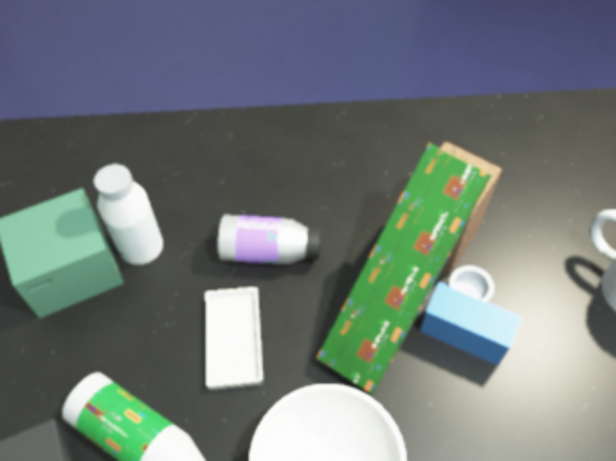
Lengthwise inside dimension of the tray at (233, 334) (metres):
0.088
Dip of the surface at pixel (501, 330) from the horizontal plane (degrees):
1
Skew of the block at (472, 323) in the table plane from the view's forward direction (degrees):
63
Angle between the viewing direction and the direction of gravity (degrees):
33
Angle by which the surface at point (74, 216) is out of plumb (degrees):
90
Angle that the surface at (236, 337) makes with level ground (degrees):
0
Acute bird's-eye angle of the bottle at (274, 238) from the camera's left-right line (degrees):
5
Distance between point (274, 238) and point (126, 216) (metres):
0.135
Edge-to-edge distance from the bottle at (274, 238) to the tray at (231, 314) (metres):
0.026
